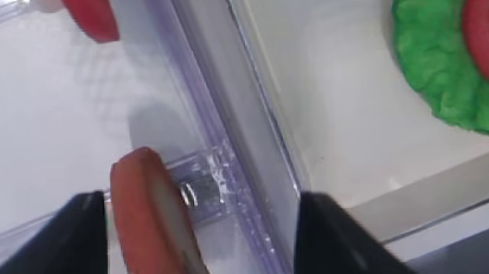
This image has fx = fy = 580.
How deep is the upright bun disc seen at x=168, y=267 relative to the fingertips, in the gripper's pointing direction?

56 millimetres

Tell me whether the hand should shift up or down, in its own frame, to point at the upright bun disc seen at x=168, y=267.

down

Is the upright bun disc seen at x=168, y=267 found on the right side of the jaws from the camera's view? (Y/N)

N

